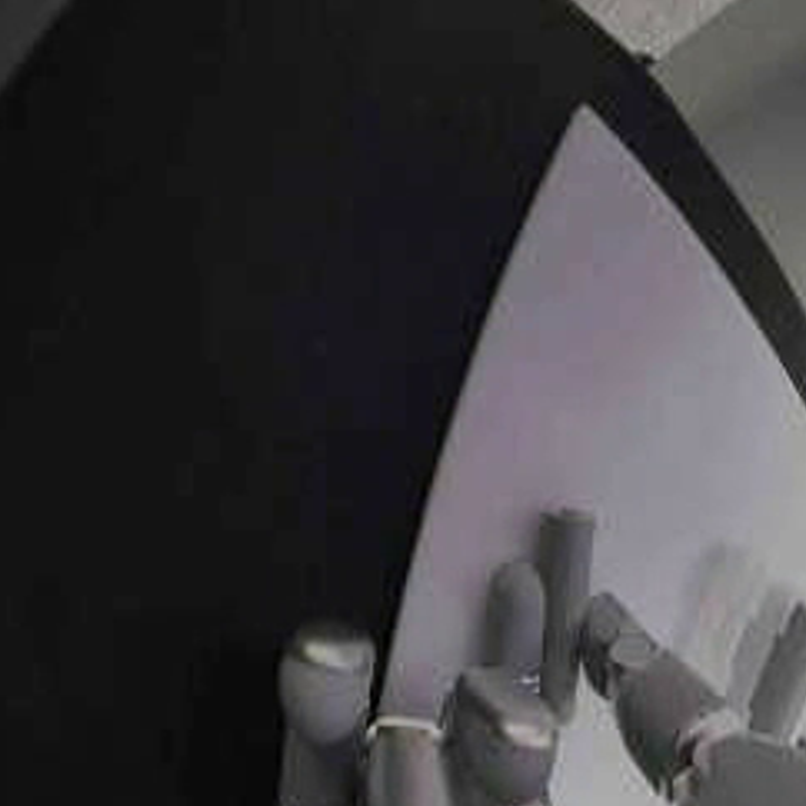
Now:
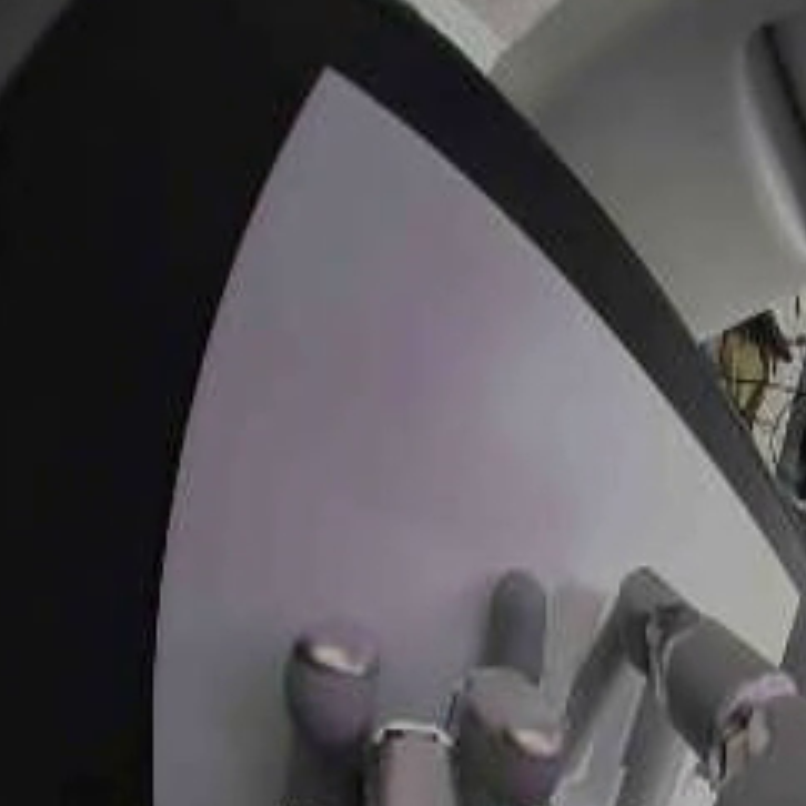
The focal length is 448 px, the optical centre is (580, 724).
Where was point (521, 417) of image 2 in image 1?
[701, 403]
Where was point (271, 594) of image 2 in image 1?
[513, 503]
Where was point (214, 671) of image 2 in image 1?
[459, 555]
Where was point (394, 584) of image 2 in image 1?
[602, 518]
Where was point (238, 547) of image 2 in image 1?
[494, 459]
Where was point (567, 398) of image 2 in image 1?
[734, 393]
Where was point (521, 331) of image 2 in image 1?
[705, 333]
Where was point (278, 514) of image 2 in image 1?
[527, 440]
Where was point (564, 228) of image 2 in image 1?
[737, 253]
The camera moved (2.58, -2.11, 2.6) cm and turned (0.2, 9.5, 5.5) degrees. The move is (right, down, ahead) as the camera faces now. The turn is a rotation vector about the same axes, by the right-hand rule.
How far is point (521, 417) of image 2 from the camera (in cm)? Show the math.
In image 1: (701, 403)
Lens distortion: too large to triangulate
Depth by eye ≈ 11.1 cm
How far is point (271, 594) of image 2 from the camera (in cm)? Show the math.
In image 1: (513, 503)
Lens distortion: too large to triangulate
Depth by eye ≈ 8.1 cm
